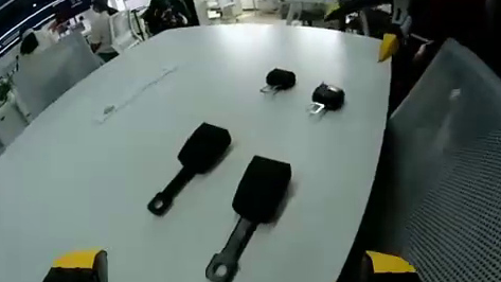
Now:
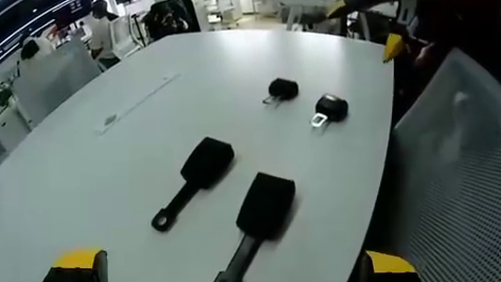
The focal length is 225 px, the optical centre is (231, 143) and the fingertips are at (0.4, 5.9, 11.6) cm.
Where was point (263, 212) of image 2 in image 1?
[259, 195]
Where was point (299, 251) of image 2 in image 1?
[295, 234]
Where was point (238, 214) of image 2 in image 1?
[234, 197]
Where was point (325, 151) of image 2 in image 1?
[321, 137]
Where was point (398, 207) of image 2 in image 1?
[394, 196]
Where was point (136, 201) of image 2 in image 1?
[133, 188]
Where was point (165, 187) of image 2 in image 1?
[163, 171]
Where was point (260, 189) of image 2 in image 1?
[256, 172]
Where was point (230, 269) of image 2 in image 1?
[225, 252]
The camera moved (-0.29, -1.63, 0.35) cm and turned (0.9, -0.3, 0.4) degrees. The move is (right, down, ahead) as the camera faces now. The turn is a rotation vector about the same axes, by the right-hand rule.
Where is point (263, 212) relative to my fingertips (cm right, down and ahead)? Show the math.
Match in image 1: (259, 195)
Lens distortion: too large to triangulate
Depth ≈ 23.4 cm
Right of the camera ≈ 3.5 cm
Down from the camera ≈ 7.4 cm
From the fingertips = (right, down, depth) - fingertips = (3.5, 7.4, 23.4) - (0.4, 5.9, 11.6) = (3.1, 1.5, 11.8) cm
Between the fingers? no
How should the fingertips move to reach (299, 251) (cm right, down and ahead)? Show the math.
Match in image 1: (295, 234)
Lens distortion: too large to triangulate
Depth ≈ 21.7 cm
Right of the camera ≈ 7.4 cm
Down from the camera ≈ 11.7 cm
From the fingertips = (right, down, depth) - fingertips = (7.4, 11.7, 21.7) - (0.4, 5.9, 11.6) = (7.0, 5.8, 10.1) cm
Between the fingers? no
